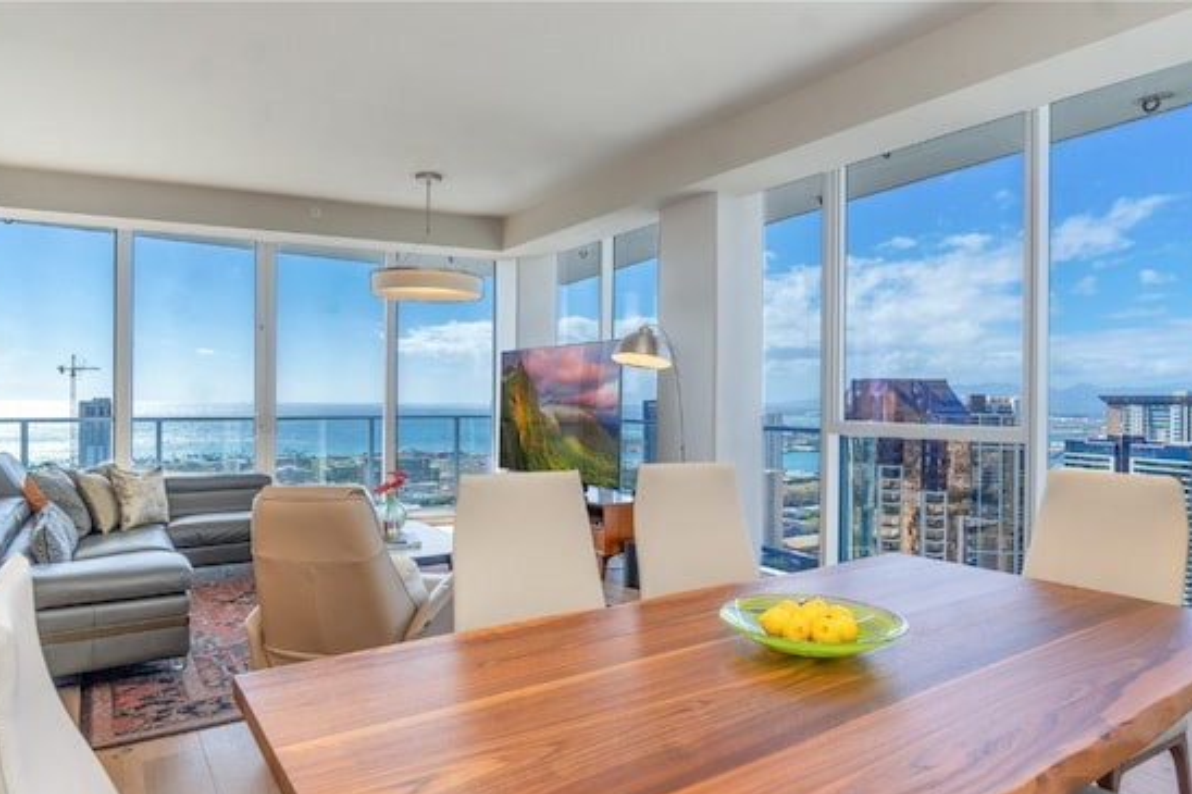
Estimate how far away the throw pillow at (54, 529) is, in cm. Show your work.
Endpoints: (49, 501), (49, 564)
True size ~ 28.0 cm
Size in the image = 564 - 501 = 63 px
Focal length ~ 780 px
Depth = focal length * true size / size in the image = 780 * 28.0 / 63 = 346.7 cm
